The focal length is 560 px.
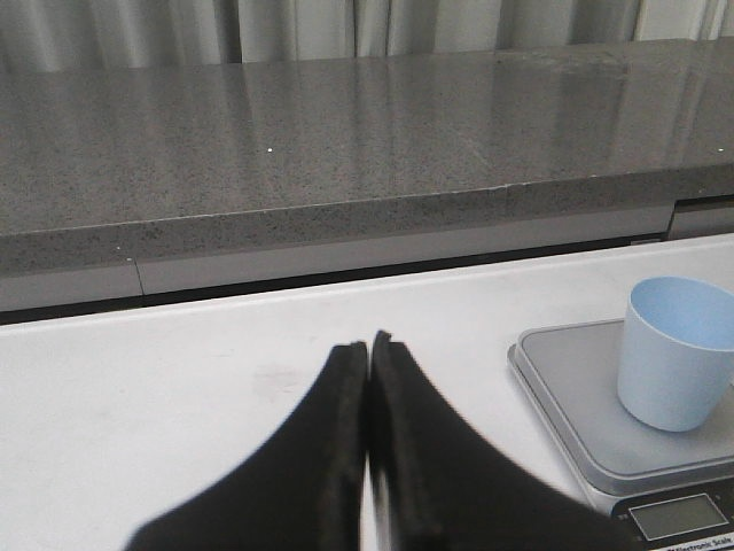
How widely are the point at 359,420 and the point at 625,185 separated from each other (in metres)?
0.593

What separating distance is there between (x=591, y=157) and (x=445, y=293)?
0.784ft

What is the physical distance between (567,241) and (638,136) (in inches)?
7.13

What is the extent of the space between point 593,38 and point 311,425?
1314 millimetres

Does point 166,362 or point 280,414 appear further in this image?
point 166,362

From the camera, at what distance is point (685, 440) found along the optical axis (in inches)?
14.59

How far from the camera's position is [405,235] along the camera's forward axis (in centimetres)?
59.0

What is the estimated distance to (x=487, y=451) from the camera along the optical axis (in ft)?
0.249

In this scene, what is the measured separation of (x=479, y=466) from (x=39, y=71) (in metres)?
1.143

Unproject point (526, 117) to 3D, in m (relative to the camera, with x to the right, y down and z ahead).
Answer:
(0.218, -0.181, 0.773)

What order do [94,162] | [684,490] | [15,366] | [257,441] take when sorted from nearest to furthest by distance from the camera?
[684,490], [257,441], [15,366], [94,162]

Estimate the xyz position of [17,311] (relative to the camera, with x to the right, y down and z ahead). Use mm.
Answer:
(-333, 59, 540)

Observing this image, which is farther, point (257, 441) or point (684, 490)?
point (257, 441)

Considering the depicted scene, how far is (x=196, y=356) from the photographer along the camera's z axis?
49.5 cm

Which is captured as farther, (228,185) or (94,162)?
(94,162)

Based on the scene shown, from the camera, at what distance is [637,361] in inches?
14.29

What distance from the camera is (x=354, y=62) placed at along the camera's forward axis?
1.067 meters

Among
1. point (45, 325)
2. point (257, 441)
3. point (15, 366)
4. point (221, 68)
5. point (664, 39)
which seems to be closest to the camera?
point (257, 441)

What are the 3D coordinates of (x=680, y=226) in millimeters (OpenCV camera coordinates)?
(367, -27, 665)

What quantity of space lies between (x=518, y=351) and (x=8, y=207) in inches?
19.03

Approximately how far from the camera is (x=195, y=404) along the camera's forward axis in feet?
1.465

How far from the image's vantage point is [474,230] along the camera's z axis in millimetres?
606

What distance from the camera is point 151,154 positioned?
25.79 inches
